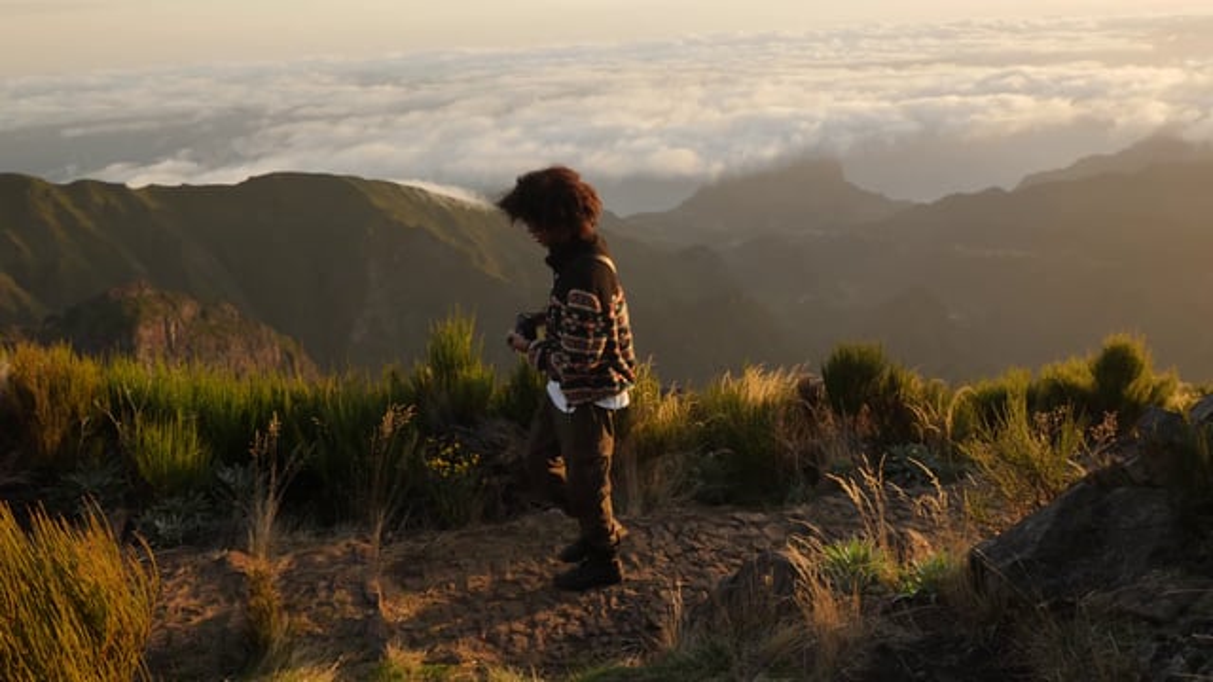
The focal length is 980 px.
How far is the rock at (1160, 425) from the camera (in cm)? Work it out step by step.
Edges: (1136, 427), (1181, 427)
True span ≈ 17.2 cm
Apparent span = 1181 − 1136 = 45 px
Depth = focal length × true span ÷ apparent span = 980 × 17.2 ÷ 45 = 374.6 cm
